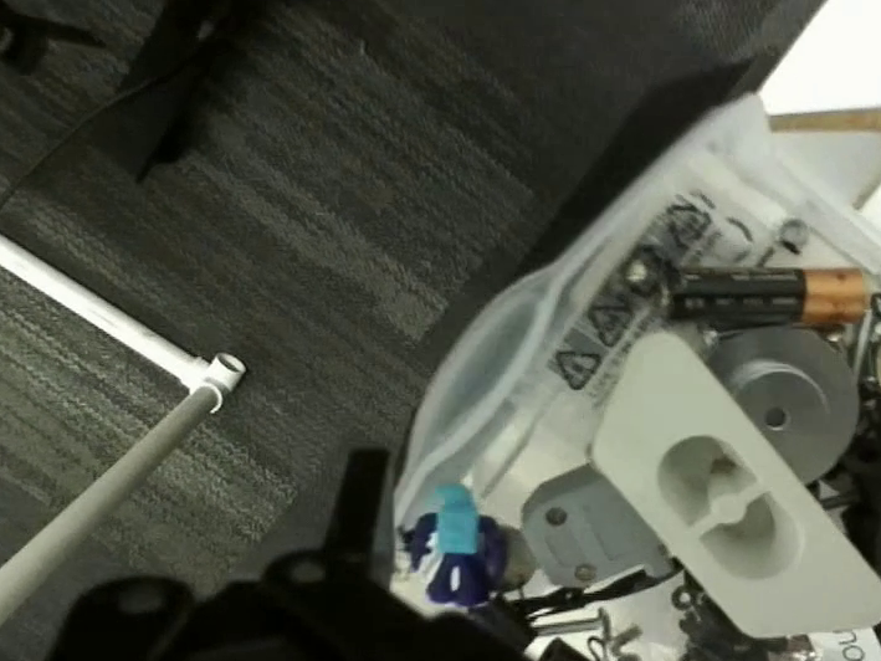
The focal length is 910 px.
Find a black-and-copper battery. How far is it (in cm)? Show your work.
Position in the image: (727, 300)
Edges: (669, 298), (869, 298)
Apparent size = 869 - 669 = 200 px
Actual size ≈ 4.8 cm
Depth = focal length · actual size / apparent size = 910 · 4.8 / 200 = 21.8 cm
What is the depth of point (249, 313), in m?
1.164
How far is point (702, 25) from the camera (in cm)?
104.2
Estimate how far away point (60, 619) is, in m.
1.310
